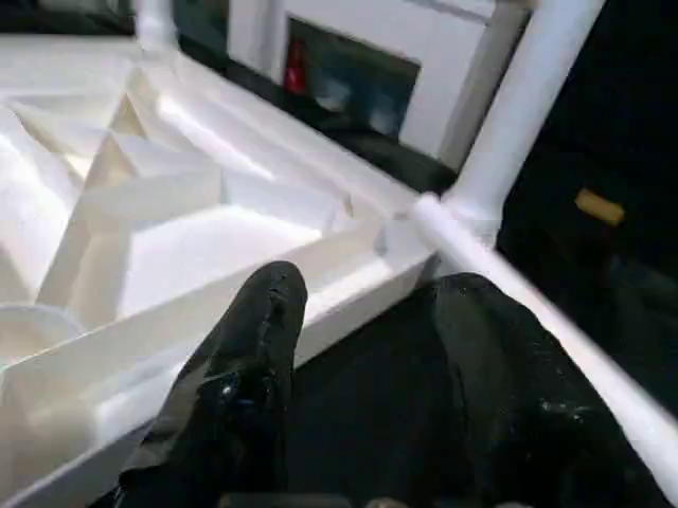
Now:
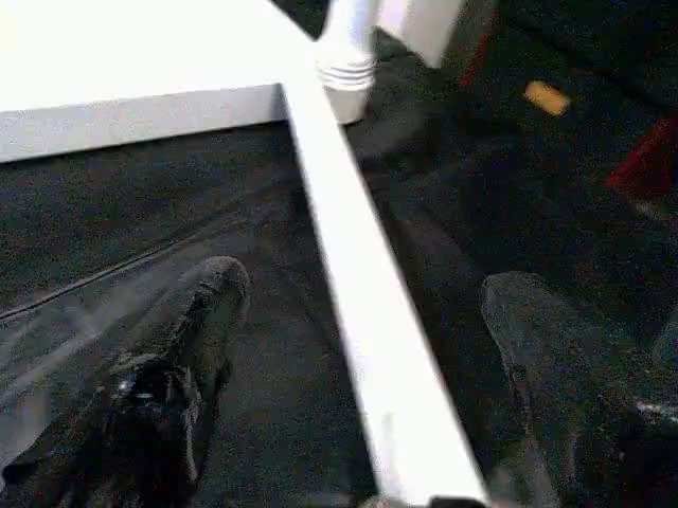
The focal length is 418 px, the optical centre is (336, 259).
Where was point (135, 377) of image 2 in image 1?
on the gripper
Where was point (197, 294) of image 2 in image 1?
on the gripper
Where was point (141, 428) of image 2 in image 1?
on the gripper
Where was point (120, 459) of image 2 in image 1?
on the gripper
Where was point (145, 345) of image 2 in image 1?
on the gripper
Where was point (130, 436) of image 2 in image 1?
on the gripper
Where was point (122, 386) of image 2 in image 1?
on the gripper
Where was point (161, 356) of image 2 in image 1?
on the gripper
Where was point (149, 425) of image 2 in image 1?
on the gripper
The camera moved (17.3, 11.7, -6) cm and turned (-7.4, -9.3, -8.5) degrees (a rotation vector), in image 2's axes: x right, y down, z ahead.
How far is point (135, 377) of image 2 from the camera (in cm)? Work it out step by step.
Match in image 1: it moves with the camera, so can't triangulate
Depth ≈ 6.2 cm
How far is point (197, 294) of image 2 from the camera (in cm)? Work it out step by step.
Match in image 1: it moves with the camera, so can't triangulate
Depth ≈ 8.3 cm
